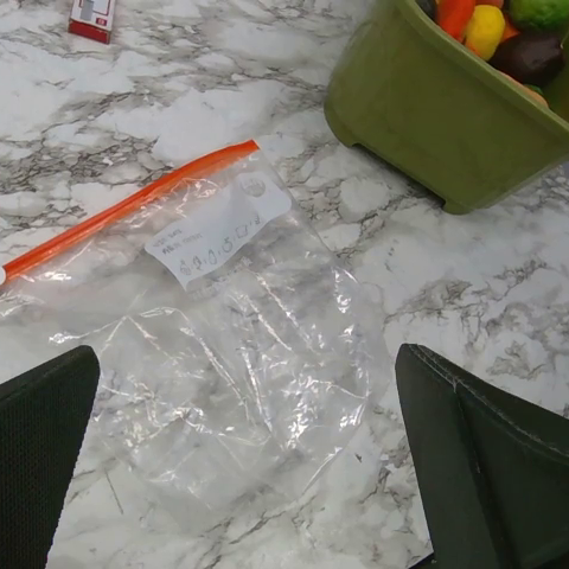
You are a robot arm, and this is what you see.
<question>Camera view: the white label near <198, 242> left or right of the gripper?</question>
<answer>Left.</answer>
<question>Camera view: the orange-red zipper near <230, 154> left or right of the gripper?</question>
<answer>Left.</answer>
<question>How far is the white label near <198, 242> in front of your fingers, counting only the direction they point (millimetres)?</question>
<answer>233 millimeters.</answer>
